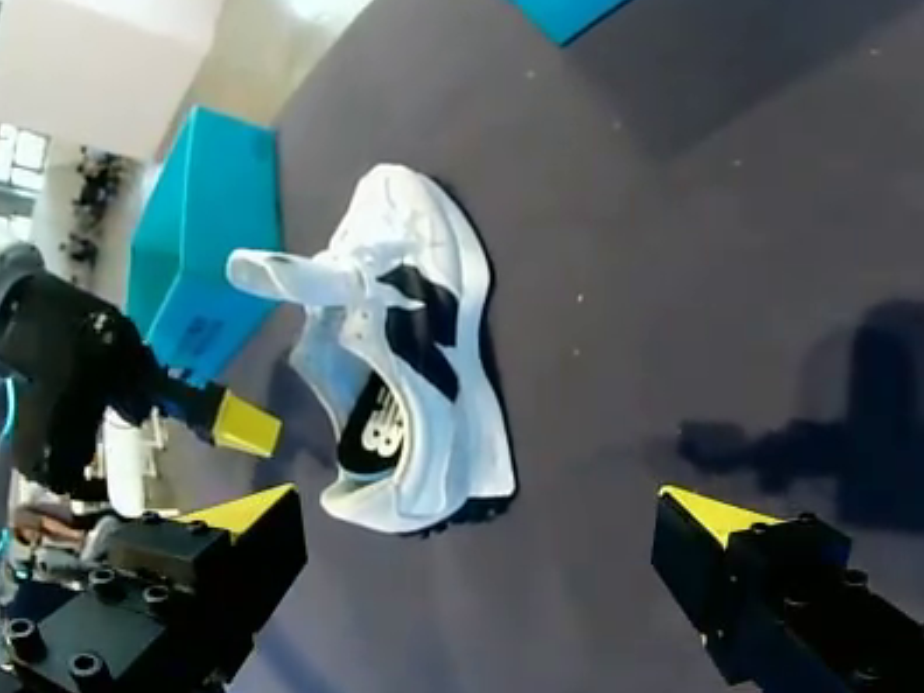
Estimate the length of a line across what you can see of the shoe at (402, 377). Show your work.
Actual size ≈ 21.3 cm
Edges: (340, 225), (459, 514)
Apparent size = √((459 - 340)² + (514 - 225)²) = 313 px
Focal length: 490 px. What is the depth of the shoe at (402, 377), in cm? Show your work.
Distance from the camera = focal length × actual size / apparent size = 490 × 21.3 / 313 = 33.3 cm
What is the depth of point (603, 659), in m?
0.262
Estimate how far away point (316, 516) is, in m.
0.477
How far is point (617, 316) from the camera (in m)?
0.297
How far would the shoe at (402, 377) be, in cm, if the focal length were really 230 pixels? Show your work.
Distance from the camera = focal length × actual size / apparent size = 230 × 21.3 / 313 = 15.7 cm
